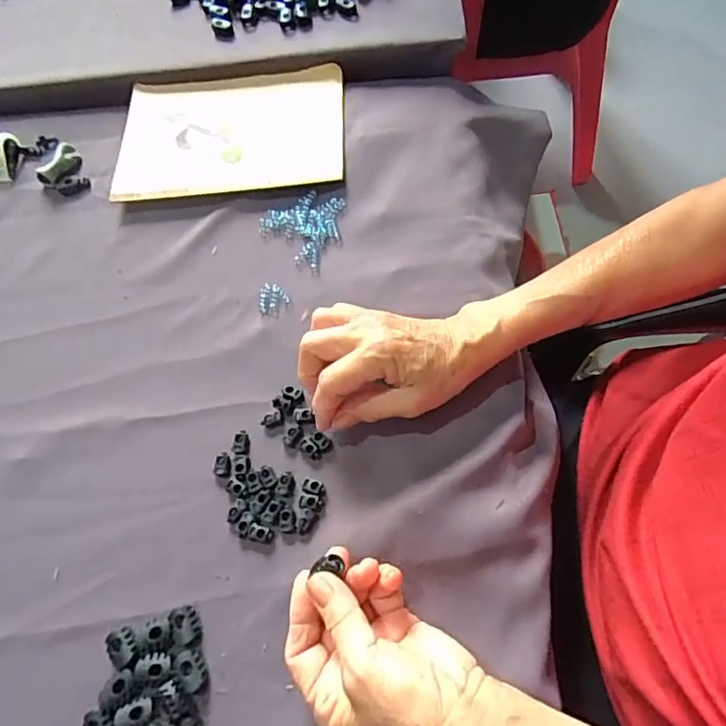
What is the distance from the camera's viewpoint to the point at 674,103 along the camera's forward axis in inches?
53.28

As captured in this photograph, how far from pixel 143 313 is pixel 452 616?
0.323 m

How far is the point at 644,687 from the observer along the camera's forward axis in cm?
33.6

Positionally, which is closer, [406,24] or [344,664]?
[344,664]

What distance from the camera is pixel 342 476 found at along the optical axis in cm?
38.7

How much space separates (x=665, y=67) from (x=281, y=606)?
156.6 cm

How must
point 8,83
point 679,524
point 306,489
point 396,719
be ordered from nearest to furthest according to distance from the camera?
point 396,719
point 679,524
point 306,489
point 8,83

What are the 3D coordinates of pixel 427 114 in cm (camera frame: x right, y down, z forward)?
(6.4, -24.2, 49.1)

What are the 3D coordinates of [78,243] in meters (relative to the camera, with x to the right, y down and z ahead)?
(-0.249, -0.112, 0.500)

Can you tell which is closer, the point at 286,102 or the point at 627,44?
the point at 286,102

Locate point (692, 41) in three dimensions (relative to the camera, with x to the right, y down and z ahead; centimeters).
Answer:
(86.8, -84.8, 124.9)

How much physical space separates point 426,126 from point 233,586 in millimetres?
407

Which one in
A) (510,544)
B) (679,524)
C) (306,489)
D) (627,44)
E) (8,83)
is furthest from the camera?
(627,44)

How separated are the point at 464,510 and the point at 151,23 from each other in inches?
23.39

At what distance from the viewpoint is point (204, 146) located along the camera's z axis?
501mm

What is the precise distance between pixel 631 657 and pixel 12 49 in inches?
30.91

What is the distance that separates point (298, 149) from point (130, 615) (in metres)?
0.380

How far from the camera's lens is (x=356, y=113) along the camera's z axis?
1.600 feet

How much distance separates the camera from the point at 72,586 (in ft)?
1.289

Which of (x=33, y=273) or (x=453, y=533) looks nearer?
(x=453, y=533)

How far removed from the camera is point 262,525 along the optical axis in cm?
38.2

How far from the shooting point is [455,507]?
355 millimetres

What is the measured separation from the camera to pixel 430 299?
0.422 meters
